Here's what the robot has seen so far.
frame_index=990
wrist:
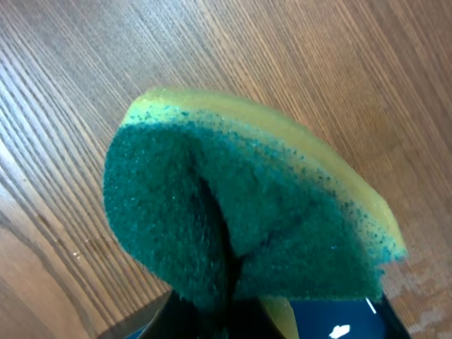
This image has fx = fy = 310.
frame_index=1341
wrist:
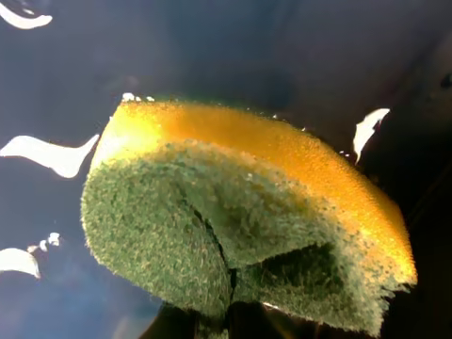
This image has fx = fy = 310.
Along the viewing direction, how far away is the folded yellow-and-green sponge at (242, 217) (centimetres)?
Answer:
6.5
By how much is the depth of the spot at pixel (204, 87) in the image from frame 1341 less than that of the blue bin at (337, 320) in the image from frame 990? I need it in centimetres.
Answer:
23.0
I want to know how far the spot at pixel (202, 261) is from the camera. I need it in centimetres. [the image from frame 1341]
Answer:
6.7
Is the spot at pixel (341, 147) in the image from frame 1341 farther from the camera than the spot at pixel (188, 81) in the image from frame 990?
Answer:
no
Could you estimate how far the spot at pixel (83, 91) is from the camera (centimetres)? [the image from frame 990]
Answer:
24.2
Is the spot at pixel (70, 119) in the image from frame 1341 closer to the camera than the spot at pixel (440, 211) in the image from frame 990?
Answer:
yes
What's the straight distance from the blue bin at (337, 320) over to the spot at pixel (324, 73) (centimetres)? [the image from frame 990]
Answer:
23.6
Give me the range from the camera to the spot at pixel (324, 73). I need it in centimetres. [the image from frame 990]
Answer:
25.5
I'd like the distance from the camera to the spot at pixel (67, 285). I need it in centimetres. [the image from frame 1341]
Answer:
10.5
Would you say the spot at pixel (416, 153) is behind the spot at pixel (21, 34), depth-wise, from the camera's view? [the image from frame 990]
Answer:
yes
